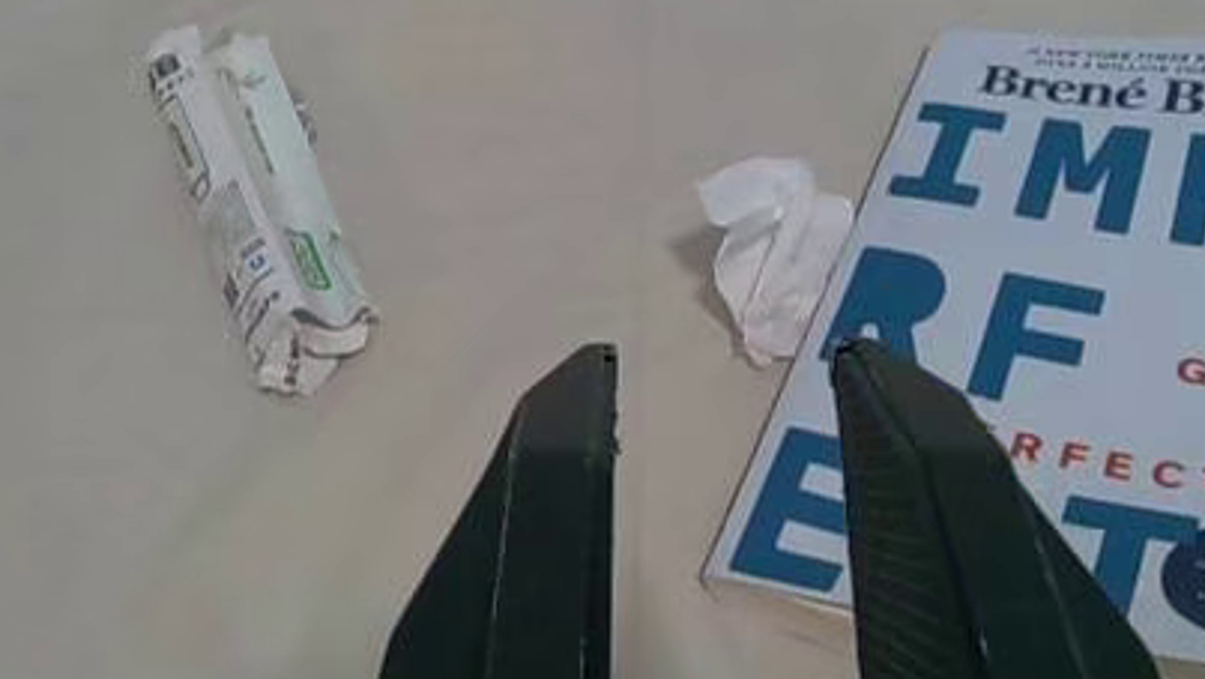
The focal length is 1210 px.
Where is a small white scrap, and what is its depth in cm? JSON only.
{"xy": [282, 258], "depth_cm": 33.7}
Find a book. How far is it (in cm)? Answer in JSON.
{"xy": [1179, 255], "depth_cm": 29.3}
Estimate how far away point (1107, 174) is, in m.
0.316
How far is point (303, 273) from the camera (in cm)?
33.2
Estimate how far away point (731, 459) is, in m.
0.294
